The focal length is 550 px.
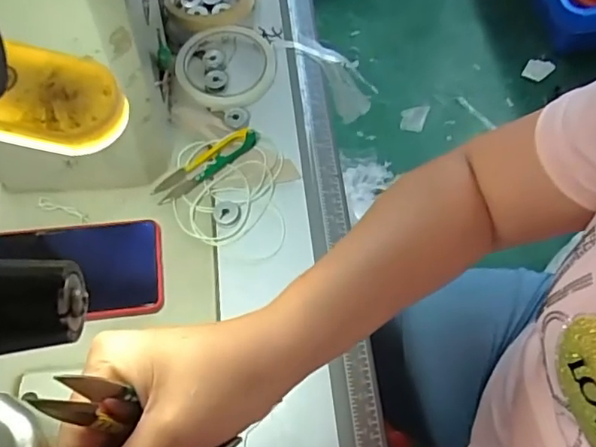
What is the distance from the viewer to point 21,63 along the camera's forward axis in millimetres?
189

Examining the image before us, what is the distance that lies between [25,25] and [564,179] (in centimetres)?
31.7

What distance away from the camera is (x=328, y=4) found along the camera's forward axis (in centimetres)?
155.9

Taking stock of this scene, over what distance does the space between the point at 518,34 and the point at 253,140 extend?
116.4cm

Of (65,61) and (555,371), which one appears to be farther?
(555,371)

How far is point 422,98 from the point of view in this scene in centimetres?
138.9

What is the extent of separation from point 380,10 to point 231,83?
118.7cm

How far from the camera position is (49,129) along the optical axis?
0.593ft

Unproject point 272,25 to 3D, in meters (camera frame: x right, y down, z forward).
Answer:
(-0.026, -0.201, 0.565)

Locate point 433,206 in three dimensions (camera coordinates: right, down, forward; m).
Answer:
(0.087, -0.011, 0.353)

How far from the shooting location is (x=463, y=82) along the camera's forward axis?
1.396 meters

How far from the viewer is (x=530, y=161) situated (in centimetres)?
35.9

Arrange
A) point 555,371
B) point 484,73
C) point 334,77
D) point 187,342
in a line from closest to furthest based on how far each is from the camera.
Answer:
point 187,342
point 555,371
point 334,77
point 484,73

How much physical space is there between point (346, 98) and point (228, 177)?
0.186m

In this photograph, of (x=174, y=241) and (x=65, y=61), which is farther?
(x=174, y=241)

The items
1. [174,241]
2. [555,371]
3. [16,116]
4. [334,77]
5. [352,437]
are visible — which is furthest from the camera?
[334,77]

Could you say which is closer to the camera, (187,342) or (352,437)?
(187,342)

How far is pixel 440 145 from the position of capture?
4.465 feet

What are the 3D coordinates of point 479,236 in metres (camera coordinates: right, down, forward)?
(0.123, 0.009, 0.372)

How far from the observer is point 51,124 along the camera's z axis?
181 mm

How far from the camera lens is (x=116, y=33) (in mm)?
346

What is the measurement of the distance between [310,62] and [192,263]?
23.9 cm

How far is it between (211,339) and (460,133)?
48.63 inches
